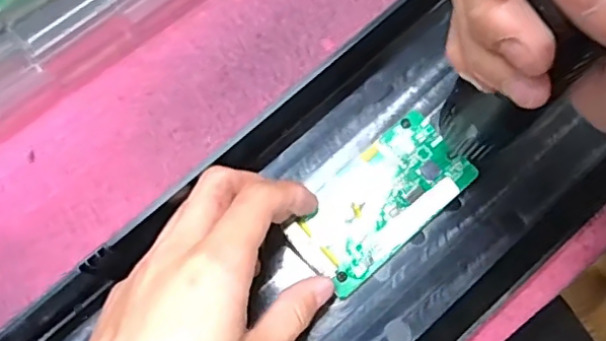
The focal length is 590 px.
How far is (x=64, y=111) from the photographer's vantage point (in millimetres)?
324

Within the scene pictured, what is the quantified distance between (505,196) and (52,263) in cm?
23.6

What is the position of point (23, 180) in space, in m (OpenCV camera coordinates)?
(-0.149, 0.005, 0.315)

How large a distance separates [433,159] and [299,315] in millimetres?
106

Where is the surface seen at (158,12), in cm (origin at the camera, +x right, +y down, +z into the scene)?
(-8.4, -9.1, 34.2)

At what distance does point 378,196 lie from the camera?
30.1 centimetres

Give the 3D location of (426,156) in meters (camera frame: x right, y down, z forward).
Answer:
(0.063, -0.007, 0.303)

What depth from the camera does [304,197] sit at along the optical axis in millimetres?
280

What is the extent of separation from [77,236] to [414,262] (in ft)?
0.571

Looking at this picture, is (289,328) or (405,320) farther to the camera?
(405,320)

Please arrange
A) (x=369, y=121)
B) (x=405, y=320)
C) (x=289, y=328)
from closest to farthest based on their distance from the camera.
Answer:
(x=289, y=328) < (x=405, y=320) < (x=369, y=121)

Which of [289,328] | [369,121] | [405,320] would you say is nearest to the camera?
[289,328]

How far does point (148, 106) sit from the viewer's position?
0.327m

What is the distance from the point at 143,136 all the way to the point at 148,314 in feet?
0.409

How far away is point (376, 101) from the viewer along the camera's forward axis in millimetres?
319

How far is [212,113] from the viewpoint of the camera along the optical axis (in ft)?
1.071

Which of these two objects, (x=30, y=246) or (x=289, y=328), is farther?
(x=30, y=246)

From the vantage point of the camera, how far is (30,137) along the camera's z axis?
32.2 centimetres

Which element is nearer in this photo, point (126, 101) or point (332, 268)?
point (332, 268)

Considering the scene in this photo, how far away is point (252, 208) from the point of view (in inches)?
9.77

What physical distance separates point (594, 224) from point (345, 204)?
12.6 cm

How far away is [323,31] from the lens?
0.337m
